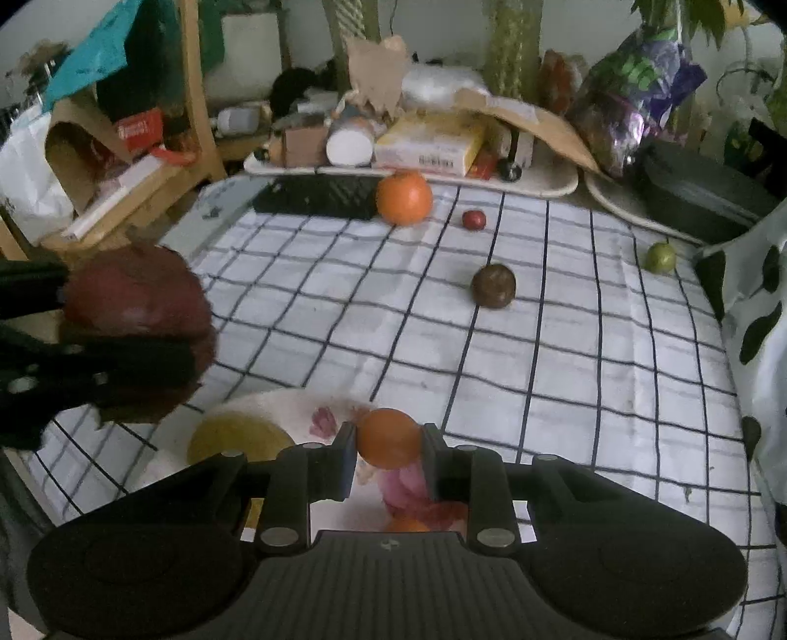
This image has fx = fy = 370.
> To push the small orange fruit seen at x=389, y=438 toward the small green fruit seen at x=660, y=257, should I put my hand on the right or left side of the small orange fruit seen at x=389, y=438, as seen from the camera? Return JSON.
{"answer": "left"}
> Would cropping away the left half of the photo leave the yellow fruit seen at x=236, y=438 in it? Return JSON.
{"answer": "no"}
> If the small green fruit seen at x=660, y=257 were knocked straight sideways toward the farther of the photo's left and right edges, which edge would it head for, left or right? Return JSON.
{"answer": "left"}
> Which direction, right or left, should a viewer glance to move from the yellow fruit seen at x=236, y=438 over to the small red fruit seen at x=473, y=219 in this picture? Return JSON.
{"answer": "right"}
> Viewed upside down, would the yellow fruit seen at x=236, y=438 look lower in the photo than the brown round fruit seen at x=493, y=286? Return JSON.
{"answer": "no"}
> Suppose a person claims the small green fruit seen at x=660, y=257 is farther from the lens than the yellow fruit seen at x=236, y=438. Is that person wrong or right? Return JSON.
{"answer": "right"}
